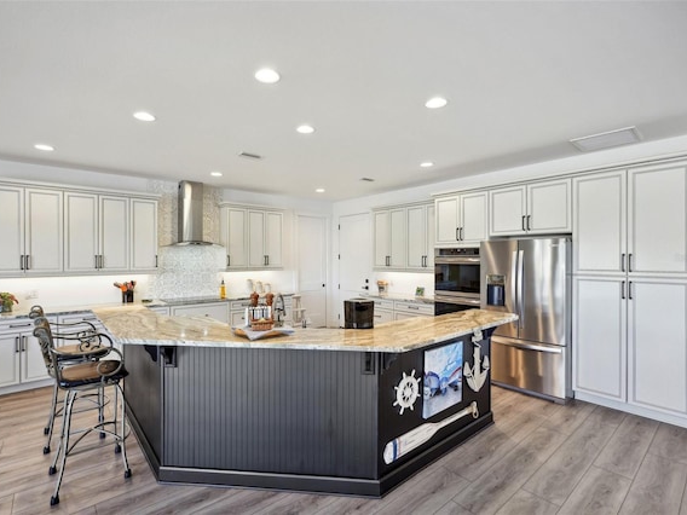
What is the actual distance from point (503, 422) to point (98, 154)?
5.00 meters

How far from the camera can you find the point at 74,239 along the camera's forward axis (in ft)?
14.8

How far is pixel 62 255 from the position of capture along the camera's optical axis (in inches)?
175

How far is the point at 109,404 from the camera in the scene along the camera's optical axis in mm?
3733

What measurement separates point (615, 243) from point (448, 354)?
7.16ft

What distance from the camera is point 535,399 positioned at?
161 inches

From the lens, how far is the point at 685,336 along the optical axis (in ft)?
11.0

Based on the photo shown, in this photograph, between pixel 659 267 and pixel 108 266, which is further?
pixel 108 266

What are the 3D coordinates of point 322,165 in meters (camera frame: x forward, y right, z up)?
(4.58, -0.27, 1.14)

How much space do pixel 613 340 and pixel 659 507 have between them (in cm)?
172

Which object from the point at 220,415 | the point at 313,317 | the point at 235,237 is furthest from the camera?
the point at 313,317

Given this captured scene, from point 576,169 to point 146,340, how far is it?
4.24m

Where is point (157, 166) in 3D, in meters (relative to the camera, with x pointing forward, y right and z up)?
(4.57, -2.34, 1.15)

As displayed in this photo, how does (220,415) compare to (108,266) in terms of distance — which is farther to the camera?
(108,266)

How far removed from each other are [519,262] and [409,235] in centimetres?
196

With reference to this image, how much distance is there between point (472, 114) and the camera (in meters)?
3.01

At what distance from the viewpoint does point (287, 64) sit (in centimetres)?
221

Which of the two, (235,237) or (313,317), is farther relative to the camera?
(313,317)

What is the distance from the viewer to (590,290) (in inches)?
153

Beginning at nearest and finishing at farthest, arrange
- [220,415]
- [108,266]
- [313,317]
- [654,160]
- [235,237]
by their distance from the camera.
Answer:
1. [220,415]
2. [654,160]
3. [108,266]
4. [235,237]
5. [313,317]

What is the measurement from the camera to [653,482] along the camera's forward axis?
2.61 metres

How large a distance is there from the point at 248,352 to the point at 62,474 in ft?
4.72

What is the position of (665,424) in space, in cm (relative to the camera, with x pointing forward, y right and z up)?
(348, 292, -152)
